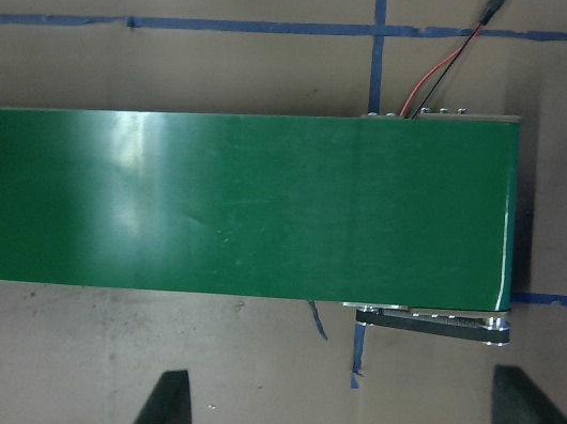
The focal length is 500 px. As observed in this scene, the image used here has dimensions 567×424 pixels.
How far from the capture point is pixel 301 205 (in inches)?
15.90

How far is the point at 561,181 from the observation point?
0.441 meters

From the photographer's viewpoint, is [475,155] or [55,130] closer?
[475,155]

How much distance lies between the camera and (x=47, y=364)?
1.705 ft

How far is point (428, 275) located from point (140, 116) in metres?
0.267

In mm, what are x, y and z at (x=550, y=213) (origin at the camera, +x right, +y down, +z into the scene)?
(243, 1, 445)

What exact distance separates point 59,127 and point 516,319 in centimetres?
44.1

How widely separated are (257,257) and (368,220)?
9.6cm

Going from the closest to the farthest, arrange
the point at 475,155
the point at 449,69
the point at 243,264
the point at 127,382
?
the point at 475,155, the point at 243,264, the point at 449,69, the point at 127,382

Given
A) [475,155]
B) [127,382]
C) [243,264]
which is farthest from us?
[127,382]

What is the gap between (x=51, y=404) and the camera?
0.523 meters

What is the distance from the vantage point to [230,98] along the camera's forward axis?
1.545 feet

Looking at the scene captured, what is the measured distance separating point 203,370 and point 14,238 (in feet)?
0.697

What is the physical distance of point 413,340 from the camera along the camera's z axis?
1.548 ft

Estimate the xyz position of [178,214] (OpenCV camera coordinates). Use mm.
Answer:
(-87, 2, 417)

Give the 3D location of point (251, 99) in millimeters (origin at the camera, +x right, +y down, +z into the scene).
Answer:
(-30, -106, 469)

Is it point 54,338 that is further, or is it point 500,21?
point 54,338

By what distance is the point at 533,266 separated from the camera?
0.451 metres

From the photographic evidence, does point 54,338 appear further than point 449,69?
Yes

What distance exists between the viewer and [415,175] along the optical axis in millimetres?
390

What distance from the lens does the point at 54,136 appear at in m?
0.424

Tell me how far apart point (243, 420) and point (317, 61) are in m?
0.356

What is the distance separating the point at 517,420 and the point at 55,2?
0.520 meters
